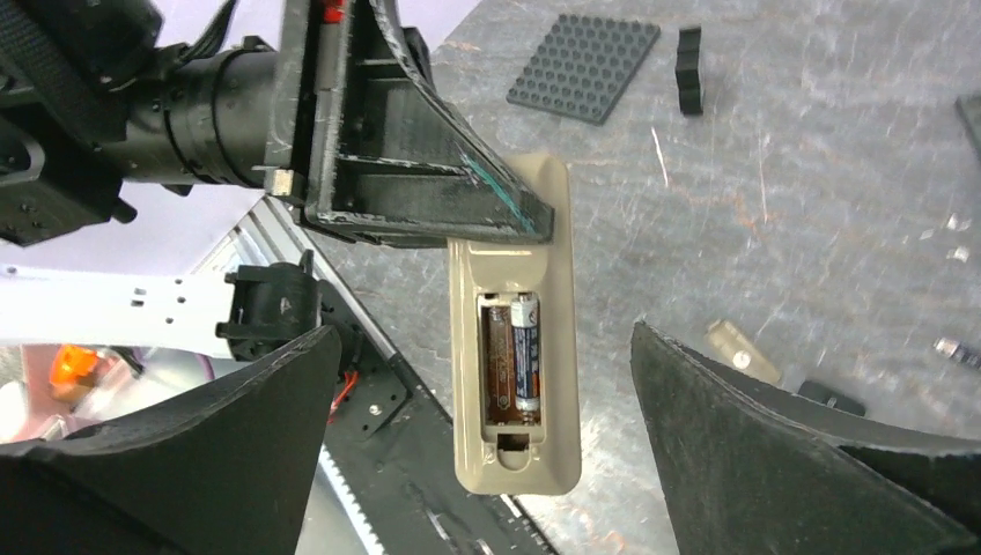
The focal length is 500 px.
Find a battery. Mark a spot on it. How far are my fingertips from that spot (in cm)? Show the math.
Where the fingertips would meet: pixel (483, 336), depth ≈ 14.9 cm
Battery: pixel (525, 328), depth ≈ 18.4 cm
Forward = object depth - fingertip depth = 18.4 - 14.9 = 3.5 cm
Right of the fingertips ≈ 1.5 cm
Down from the fingertips ≈ 0.1 cm
Straight-line distance = √(forward² + right² + down²) = √(3.5² + 1.5² + 0.1²) = 3.8 cm
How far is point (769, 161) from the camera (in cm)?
42.6
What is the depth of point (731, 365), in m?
0.38
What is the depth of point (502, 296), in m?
0.19
